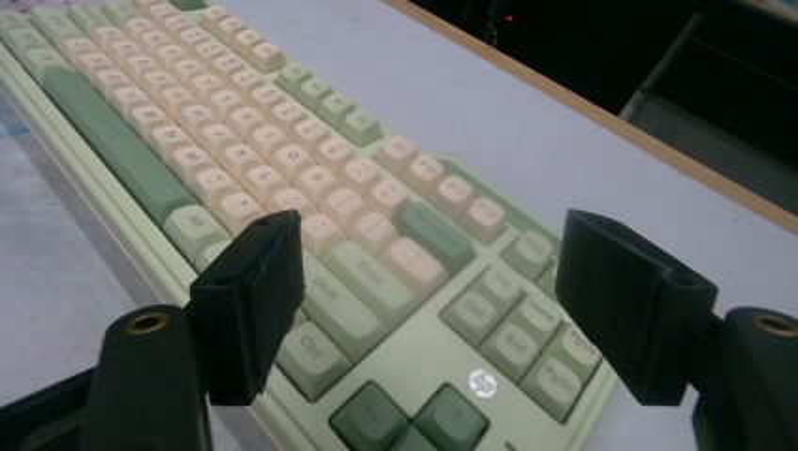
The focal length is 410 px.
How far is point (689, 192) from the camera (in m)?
0.335
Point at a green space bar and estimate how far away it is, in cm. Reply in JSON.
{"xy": [151, 183], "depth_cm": 16.9}
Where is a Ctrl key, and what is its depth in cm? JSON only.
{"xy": [311, 361], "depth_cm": 13.3}
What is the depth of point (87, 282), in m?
0.163
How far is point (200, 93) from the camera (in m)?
0.222
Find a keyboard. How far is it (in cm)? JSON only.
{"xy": [200, 136], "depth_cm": 19.7}
